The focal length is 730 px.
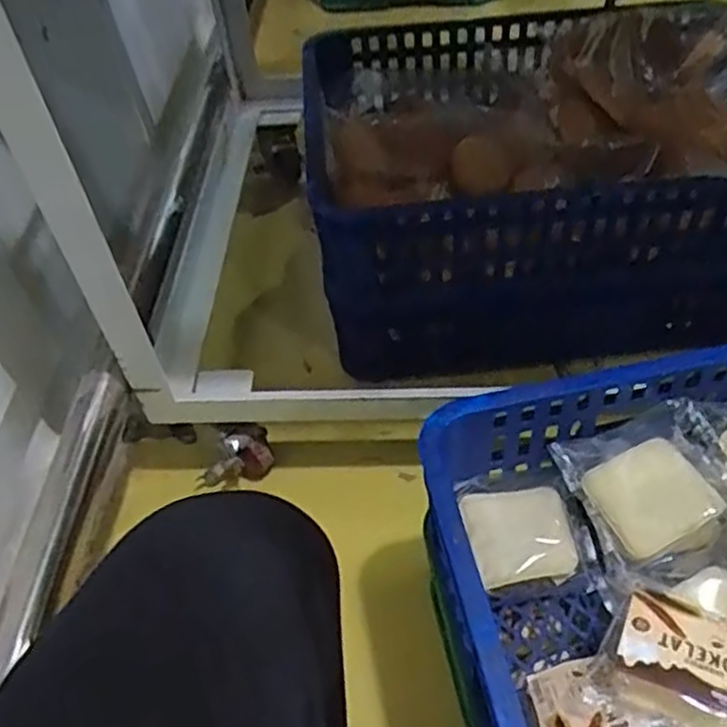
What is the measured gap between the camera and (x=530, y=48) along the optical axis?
998 mm

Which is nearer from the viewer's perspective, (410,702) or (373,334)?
(410,702)

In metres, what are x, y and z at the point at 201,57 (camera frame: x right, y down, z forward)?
(-0.214, -0.407, 1.021)

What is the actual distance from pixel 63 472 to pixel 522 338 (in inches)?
22.34

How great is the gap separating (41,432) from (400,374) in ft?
1.411

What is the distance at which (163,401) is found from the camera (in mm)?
778

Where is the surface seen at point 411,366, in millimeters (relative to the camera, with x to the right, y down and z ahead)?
(64, 5, 955)

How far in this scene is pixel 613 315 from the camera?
932mm

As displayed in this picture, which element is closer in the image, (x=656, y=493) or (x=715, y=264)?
(x=656, y=493)

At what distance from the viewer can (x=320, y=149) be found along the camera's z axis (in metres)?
0.845

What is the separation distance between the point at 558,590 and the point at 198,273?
0.575m

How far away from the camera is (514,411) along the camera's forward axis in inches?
23.41

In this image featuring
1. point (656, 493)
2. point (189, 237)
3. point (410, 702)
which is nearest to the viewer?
point (656, 493)

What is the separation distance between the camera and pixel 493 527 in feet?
2.058

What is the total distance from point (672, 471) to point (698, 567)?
89 millimetres

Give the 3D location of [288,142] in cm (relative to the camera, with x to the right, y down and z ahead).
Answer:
(-11.4, -34.1, 116.7)

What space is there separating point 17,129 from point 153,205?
11.87 inches

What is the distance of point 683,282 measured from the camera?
0.887 meters

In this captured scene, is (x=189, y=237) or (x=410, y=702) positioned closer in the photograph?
(x=410, y=702)

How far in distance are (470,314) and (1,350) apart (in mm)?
552

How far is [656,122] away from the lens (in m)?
0.844

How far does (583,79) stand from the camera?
2.817ft

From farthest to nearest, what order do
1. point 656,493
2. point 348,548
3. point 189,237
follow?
point 189,237, point 348,548, point 656,493
